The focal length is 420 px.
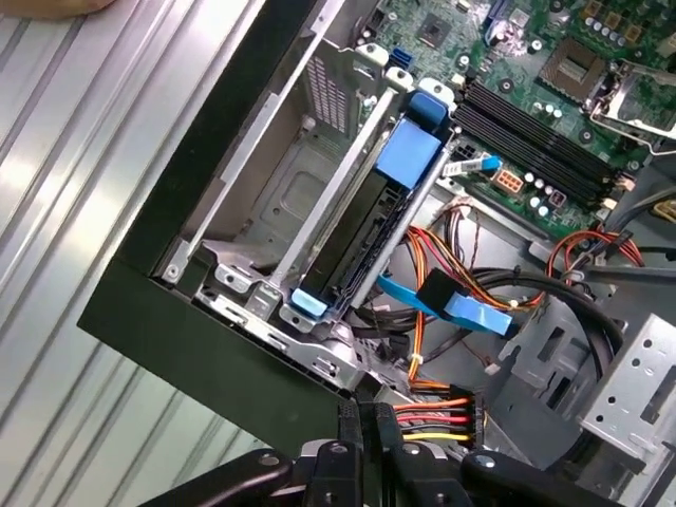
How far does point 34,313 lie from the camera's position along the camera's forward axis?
0.361 metres

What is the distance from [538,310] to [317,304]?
0.182 m

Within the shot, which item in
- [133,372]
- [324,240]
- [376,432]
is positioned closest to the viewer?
[376,432]

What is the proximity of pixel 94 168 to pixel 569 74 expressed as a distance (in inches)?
15.74

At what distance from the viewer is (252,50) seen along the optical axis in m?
0.176

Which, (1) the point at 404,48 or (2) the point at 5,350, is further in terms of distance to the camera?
(2) the point at 5,350

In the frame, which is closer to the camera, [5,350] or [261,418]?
[261,418]

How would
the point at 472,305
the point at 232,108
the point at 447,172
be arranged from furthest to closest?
the point at 447,172 > the point at 232,108 > the point at 472,305

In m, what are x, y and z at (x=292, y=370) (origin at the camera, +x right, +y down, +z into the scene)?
(-0.020, 0.048, 0.180)

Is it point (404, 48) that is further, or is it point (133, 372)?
point (133, 372)

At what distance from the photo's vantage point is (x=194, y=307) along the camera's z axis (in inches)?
7.11

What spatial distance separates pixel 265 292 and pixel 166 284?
44 millimetres

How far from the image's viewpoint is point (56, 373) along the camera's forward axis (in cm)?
36.2

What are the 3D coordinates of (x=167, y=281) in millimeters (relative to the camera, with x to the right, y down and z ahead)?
(-76, 10, 185)

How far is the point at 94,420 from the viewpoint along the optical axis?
0.362 m

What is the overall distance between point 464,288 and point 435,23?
0.898ft

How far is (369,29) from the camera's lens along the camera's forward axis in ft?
1.060

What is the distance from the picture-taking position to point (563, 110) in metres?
0.331

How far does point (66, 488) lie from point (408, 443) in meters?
0.389

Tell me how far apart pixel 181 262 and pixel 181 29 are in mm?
264

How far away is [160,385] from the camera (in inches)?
14.20

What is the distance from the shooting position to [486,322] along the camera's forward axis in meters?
0.158

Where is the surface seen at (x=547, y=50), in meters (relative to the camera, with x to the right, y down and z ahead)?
(0.167, -0.167, 0.330)
